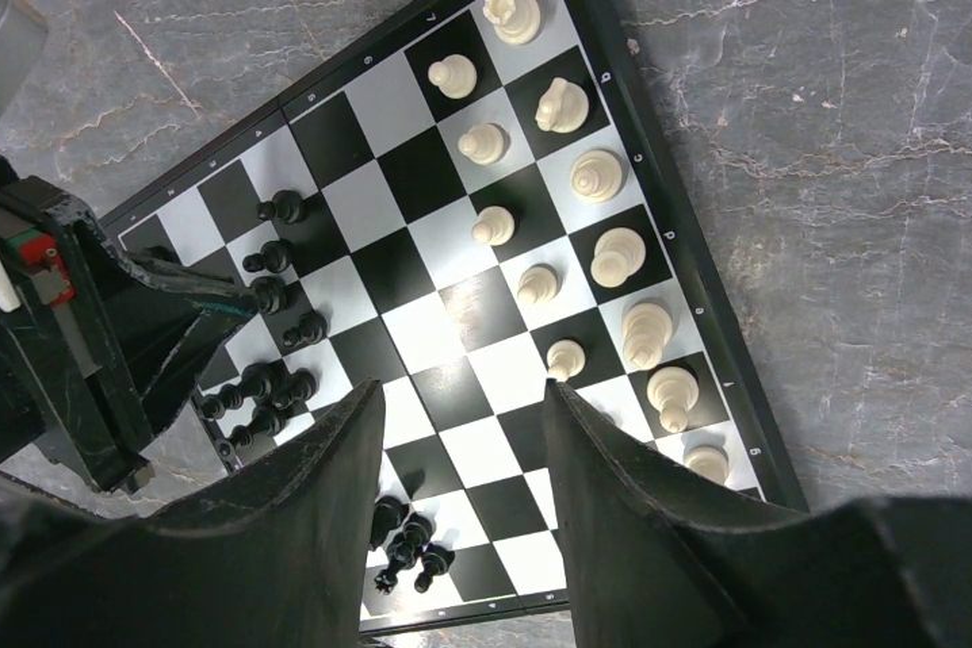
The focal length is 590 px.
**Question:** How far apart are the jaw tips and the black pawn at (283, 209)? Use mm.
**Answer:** 162 mm

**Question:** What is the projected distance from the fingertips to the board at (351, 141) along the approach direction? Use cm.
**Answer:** 14.3 cm

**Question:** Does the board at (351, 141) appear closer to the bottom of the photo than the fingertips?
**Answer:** no

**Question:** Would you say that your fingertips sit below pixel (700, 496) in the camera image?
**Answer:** no

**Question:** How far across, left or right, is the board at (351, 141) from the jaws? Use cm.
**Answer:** left by 4.9 cm

